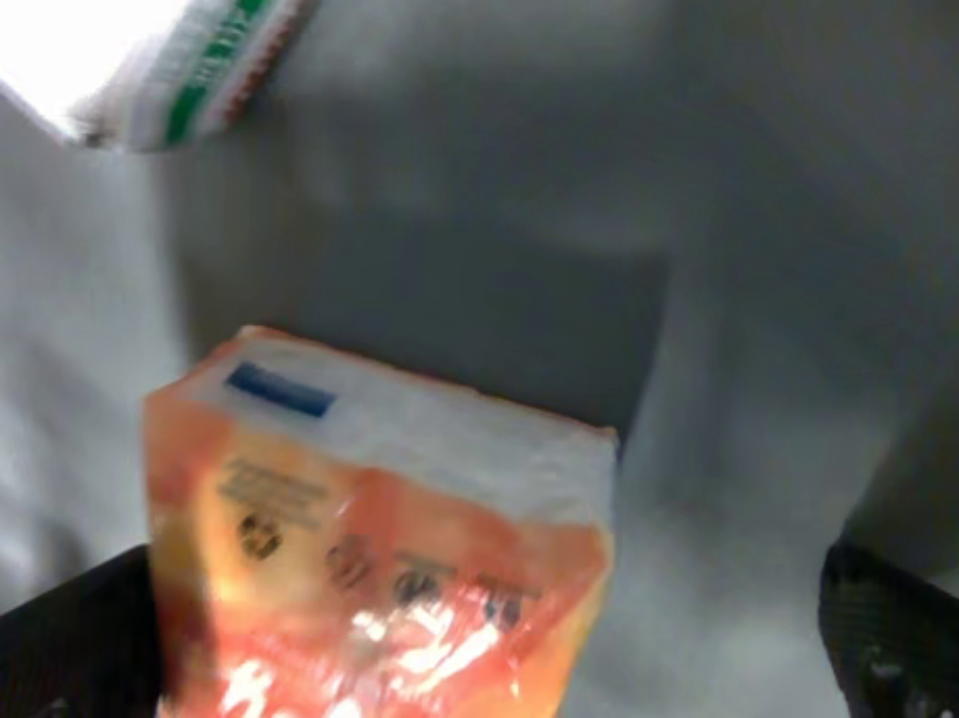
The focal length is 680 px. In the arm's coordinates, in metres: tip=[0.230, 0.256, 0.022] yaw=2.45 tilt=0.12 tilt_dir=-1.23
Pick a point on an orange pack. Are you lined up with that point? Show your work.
Orange pack: pixel (385, 547)
Spot straight below the gripper: (492, 554)
Error right in the picture ≈ -0.008 m
Error up in the picture ≈ 0.022 m
Picture right, in the arm's axes = (cos(yaw), sin(yaw)) = (cos(2.45), sin(2.45)) = (-0.770, 0.638)
Picture up, in the arm's axes = (-sin(yaw), cos(yaw)) = (-0.638, -0.770)
Move = error right × picture right + error up × picture up = -0.008 × (-0.770, 0.638) + 0.022 × (-0.638, -0.770) = (-0.008, -0.022) m
Goal = tip + move = (0.230, 0.256) + (-0.008, -0.022) = (0.222, 0.234) m
Distance to move = √((-0.008)² + (-0.022)²) = 0.023 m
Lined up (within 0.02 m)? 0.023 ≥ 0.02, so no
